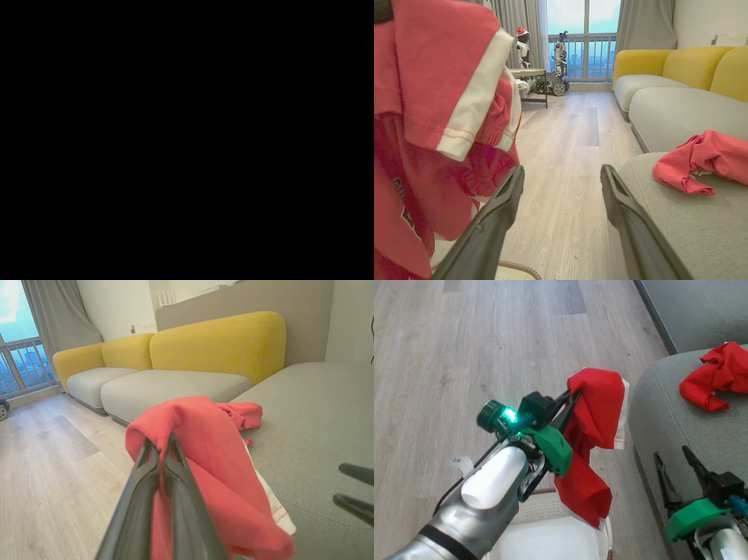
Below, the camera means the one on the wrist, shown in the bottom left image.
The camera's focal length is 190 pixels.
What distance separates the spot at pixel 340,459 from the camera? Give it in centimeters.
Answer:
About 43.8 cm.
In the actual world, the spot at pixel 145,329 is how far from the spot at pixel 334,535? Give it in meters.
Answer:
About 2.445 m.
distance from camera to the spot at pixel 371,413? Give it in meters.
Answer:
About 0.570 m.
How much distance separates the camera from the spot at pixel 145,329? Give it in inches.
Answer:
About 89.3 in.
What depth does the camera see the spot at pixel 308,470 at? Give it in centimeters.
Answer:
About 43.4 cm.
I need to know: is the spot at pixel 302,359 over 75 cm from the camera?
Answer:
Yes.
